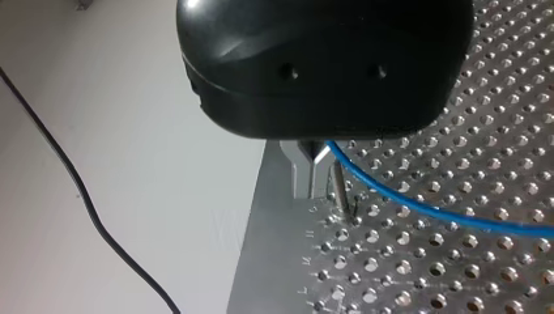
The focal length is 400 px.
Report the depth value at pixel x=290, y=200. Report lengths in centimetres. 30.1 centimetres.
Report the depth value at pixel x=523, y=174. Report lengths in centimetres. 26.9 centimetres.
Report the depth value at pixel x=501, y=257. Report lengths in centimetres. 24.3 centimetres.
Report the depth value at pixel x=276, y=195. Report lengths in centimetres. 30.7 centimetres.
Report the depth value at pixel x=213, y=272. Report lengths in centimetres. 28.7 centimetres.
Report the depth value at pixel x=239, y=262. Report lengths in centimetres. 28.3 centimetres.
